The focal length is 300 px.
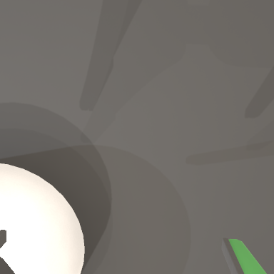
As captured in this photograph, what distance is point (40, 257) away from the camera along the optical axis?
0.416ft

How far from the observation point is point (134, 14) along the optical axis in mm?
151

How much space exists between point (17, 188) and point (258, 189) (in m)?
0.13

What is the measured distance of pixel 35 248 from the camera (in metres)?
0.13

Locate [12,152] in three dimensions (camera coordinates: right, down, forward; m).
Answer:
(-0.069, 0.009, 0.169)

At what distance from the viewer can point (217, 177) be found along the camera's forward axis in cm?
16.5

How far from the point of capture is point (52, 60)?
158 millimetres

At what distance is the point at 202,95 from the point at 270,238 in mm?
93

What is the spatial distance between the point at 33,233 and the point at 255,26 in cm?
14.5

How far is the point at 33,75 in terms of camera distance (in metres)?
0.16

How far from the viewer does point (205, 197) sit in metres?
0.17

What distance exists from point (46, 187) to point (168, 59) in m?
0.10

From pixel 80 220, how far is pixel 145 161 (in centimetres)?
5.2

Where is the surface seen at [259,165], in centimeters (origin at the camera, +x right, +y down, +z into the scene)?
(6.8, 1.6, 16.2)

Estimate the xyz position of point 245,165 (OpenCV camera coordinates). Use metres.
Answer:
(0.061, 0.016, 0.163)

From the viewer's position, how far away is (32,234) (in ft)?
0.43

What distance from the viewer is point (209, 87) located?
15.6cm
